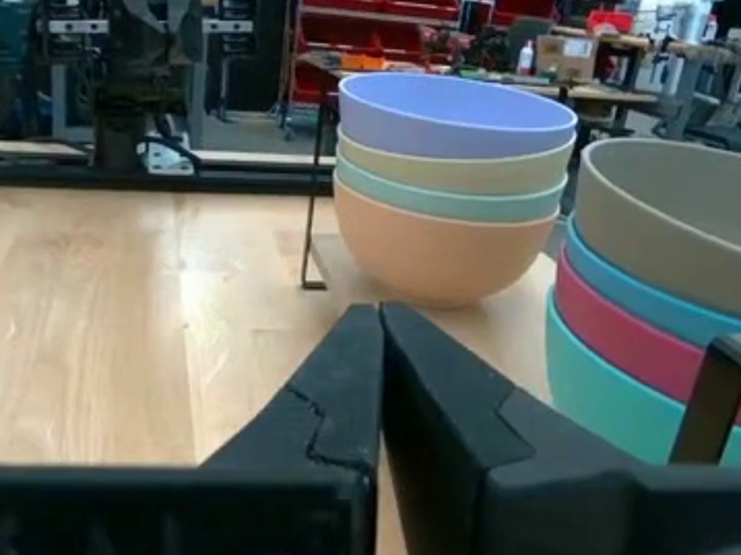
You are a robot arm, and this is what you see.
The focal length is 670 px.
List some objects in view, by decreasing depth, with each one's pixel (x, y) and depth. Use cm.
red storage bin: [401, 42]; 463.6 cm
red storage bin: [335, 34]; 458.0 cm
beige bowl: [430, 260]; 38.5 cm
teal bowl: [448, 205]; 37.2 cm
lavender bowl: [395, 112]; 36.9 cm
beige bowl: [525, 174]; 36.8 cm

